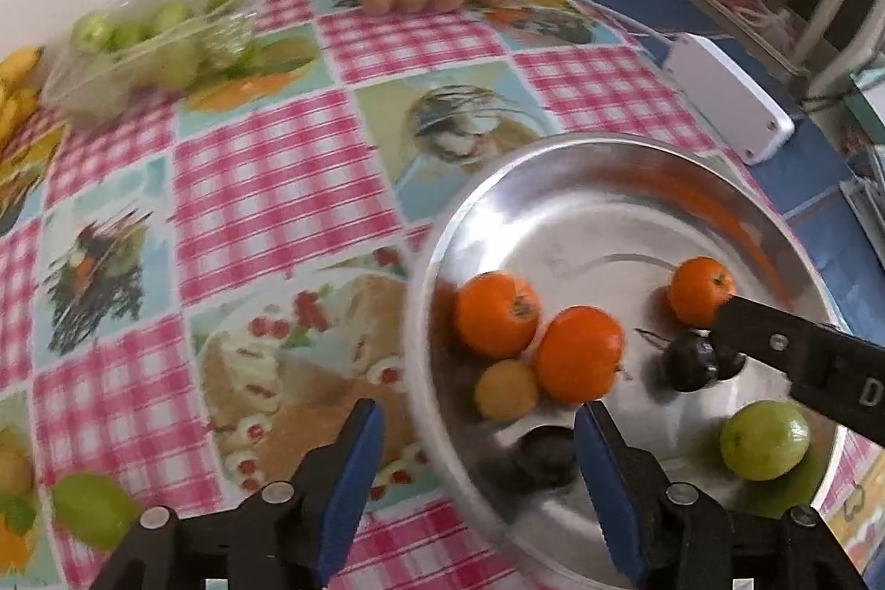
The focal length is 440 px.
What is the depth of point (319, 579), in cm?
6.0
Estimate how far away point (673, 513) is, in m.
0.068
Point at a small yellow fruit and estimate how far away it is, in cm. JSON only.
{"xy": [504, 387], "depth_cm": 16.8}
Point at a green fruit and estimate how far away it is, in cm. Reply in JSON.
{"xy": [762, 440], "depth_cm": 15.7}
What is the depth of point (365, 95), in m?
0.258
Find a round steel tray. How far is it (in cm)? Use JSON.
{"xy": [610, 168], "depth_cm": 22.7}
